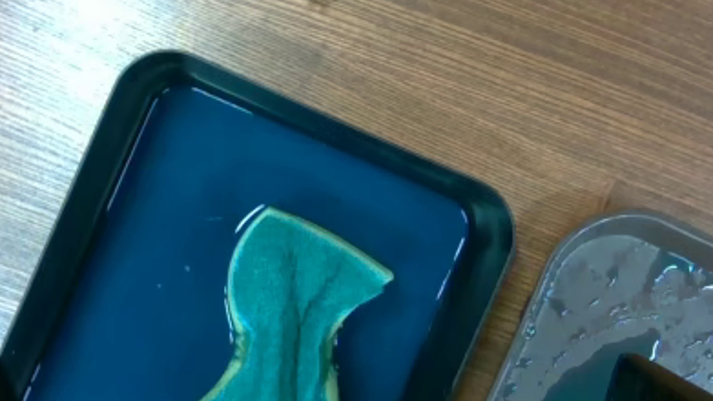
| sponge position in the image | (285, 341) |
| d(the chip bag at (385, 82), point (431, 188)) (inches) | chip bag not found |
